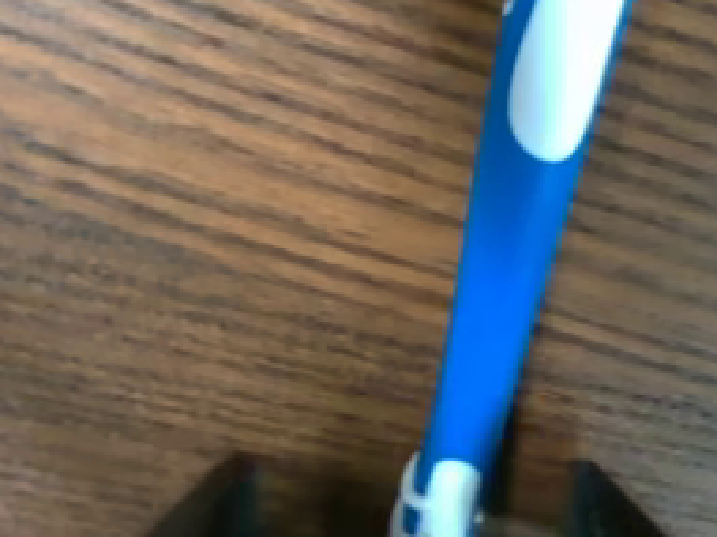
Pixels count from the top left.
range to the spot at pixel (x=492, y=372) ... 87 millimeters.
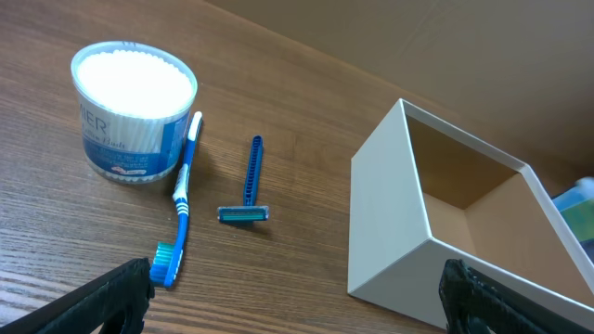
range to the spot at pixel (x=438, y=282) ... 237 millimeters.
